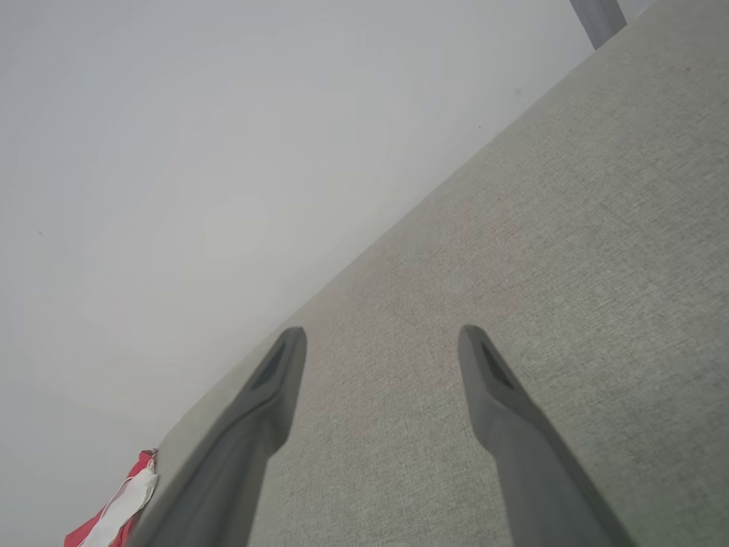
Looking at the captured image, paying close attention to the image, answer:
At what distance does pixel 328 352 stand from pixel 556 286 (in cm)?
21.1

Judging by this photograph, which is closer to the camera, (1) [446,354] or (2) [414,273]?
(1) [446,354]

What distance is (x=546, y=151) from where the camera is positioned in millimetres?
286

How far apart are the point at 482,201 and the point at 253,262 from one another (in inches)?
17.92

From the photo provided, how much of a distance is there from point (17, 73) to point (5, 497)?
0.87 m

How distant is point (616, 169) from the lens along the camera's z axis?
22.1 centimetres

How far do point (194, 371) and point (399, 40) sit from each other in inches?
28.26

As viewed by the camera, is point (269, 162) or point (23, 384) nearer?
point (269, 162)

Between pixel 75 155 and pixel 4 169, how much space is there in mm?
123

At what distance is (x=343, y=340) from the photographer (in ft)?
1.13

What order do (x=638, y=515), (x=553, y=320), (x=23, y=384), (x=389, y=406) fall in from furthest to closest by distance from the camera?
(x=23, y=384), (x=389, y=406), (x=553, y=320), (x=638, y=515)

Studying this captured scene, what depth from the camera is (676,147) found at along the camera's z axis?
0.651 ft

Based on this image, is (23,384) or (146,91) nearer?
(146,91)

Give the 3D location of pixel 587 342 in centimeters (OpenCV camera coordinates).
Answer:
(10.8, 3.3, 17.8)

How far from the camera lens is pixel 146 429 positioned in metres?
0.82

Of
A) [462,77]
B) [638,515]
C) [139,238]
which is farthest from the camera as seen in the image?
[139,238]

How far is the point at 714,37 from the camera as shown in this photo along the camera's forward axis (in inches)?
8.93

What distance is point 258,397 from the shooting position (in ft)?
0.28

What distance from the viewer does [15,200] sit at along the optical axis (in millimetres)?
584

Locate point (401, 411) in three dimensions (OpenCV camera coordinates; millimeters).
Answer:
(24, 89, 243)

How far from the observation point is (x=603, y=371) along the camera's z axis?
6.49 inches

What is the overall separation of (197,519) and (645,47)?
0.39m

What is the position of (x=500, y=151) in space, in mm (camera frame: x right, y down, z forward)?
(126, -112, 342)
